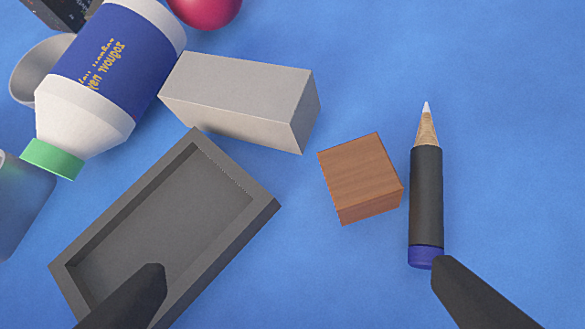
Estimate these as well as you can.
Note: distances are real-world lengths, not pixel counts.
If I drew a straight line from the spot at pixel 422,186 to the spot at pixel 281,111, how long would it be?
roughly 8 centimeters
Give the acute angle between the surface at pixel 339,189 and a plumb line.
roughly 90 deg
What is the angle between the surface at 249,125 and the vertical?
roughly 0 deg
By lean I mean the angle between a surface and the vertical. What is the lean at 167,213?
roughly 90 deg
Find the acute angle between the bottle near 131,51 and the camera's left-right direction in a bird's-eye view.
roughly 68 deg
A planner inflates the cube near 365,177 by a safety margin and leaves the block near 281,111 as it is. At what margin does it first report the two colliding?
roughly 2 centimeters
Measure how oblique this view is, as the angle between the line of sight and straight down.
roughly 28 deg
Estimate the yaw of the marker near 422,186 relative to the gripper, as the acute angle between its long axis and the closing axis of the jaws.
roughly 79 deg
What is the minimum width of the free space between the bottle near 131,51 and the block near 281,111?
roughly 2 centimeters
